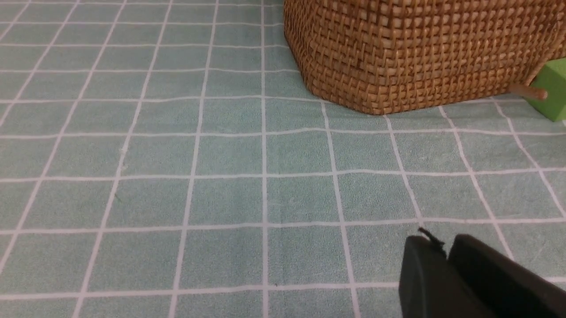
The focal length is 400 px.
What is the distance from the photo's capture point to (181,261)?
221 millimetres

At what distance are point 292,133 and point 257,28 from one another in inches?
6.19

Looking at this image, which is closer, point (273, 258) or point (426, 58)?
point (273, 258)

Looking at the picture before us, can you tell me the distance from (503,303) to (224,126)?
23.4cm

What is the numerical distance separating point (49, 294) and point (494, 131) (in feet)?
1.02

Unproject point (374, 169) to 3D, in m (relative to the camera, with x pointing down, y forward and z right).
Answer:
(0.004, 0.272, 0.061)

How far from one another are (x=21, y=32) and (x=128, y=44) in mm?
107

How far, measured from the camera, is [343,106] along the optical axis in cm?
31.8

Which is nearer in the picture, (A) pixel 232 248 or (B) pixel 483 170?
(A) pixel 232 248

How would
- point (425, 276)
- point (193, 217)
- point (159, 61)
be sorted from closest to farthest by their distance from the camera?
point (425, 276), point (193, 217), point (159, 61)

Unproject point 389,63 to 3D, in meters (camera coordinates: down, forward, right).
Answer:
(-0.071, 0.283, 0.074)

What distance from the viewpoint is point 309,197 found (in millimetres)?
254

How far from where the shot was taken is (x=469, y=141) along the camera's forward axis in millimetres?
296

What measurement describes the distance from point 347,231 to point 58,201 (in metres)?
0.18

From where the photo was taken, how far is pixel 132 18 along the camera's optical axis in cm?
40.4

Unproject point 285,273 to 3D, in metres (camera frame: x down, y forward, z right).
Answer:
(0.060, 0.218, 0.000)

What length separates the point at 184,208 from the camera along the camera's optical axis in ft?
0.80

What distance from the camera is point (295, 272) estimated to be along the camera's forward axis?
0.22m

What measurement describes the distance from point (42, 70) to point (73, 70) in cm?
2.6

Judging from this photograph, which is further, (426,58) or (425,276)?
(426,58)

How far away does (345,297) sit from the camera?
21.0 centimetres

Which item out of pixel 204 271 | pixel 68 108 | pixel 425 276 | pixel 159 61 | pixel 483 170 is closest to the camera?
pixel 425 276

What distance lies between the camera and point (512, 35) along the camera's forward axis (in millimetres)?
291
